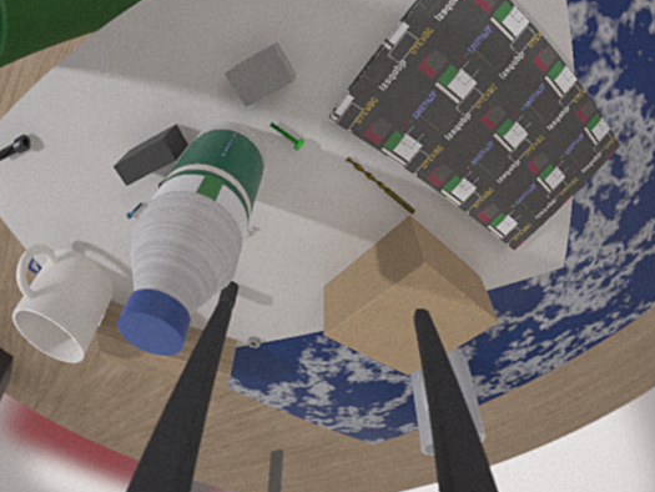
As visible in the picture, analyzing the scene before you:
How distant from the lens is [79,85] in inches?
8.31

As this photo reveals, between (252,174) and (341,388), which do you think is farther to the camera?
(341,388)

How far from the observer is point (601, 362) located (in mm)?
2007

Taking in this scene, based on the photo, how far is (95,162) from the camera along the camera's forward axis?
0.255 m

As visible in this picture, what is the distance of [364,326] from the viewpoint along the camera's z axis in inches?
11.53

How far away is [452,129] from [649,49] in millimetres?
206

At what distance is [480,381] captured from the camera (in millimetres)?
488

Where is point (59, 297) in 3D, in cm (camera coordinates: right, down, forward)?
(-25.6, 4.9, 27.5)

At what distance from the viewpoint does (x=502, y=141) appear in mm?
236

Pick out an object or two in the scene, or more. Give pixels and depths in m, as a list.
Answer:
- bottle [191, 236]: 0.151 m
- bolt [288, 136]: 0.243 m
- box [401, 286]: 0.262 m
- book [478, 106]: 0.220 m
- block [261, 74]: 0.202 m
- cap [230, 294]: 0.330 m

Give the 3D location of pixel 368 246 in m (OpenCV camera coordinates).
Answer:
(0.036, 0.001, 0.316)

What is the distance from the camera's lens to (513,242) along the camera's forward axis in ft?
0.975

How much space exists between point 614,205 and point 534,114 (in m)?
0.163

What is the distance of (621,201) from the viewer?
0.916 ft

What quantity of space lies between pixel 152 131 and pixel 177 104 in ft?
0.104

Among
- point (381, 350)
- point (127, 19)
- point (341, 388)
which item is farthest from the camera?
point (341, 388)

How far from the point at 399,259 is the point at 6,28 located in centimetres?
36.1

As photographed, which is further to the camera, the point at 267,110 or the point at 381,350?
the point at 381,350
